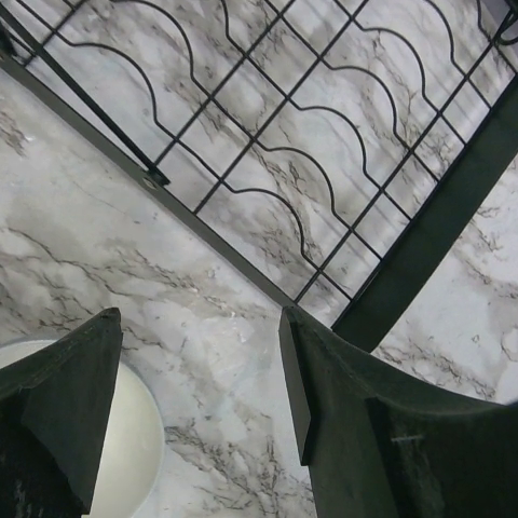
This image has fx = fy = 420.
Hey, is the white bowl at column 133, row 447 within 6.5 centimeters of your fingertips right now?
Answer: No.
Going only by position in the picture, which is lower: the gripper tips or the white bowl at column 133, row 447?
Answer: The white bowl at column 133, row 447.
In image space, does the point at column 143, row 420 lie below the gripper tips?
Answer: Yes.
